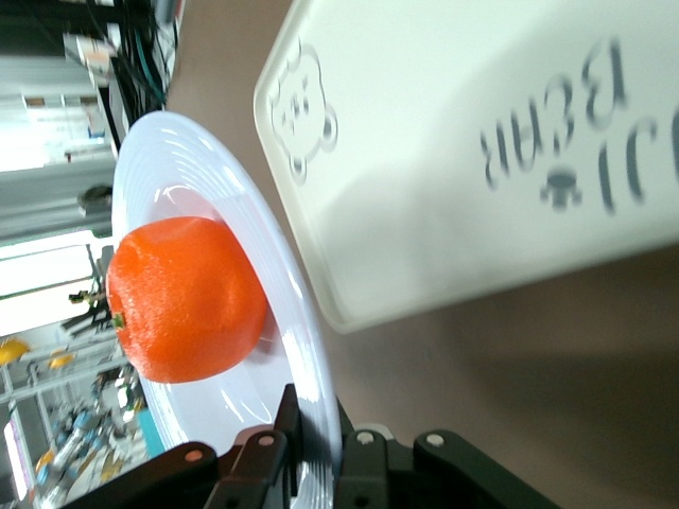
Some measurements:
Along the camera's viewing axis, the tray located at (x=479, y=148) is 24 cm out.
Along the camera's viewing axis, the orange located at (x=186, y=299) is 15 cm out.
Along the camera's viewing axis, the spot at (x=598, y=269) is 20 cm out.
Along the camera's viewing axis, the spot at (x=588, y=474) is 23 cm out.
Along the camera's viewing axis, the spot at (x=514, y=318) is 25 cm out.
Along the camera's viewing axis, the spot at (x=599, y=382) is 21 cm out.
